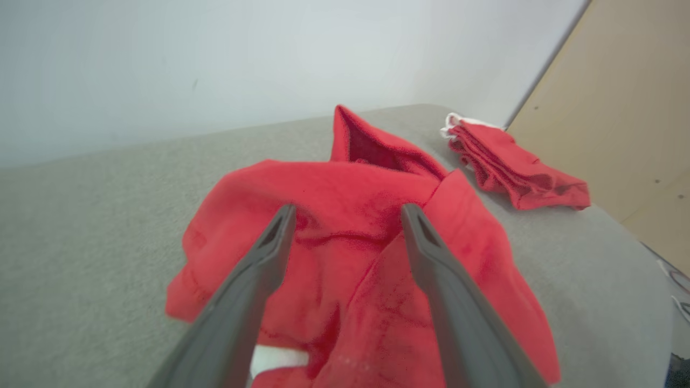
As far as I can tell, the surface at (270, 120) is 0.509m from the camera.
The depth gap between the surface at (186, 147) and the farther surface at (279, 46) is 0.159m.
For the surface at (450, 151) versus the surface at (444, 278), closer to the camera is the surface at (444, 278).
The surface at (453, 346) and the surface at (444, 278) are 0.018m apart.
